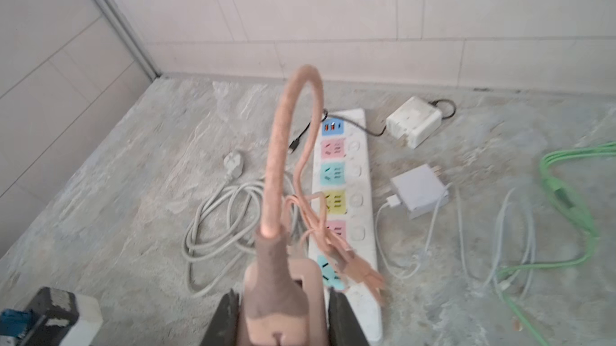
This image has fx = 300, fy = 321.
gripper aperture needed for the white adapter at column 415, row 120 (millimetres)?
It measures about 69 millimetres.
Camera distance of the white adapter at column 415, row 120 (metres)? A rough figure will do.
It's about 0.44 metres away.
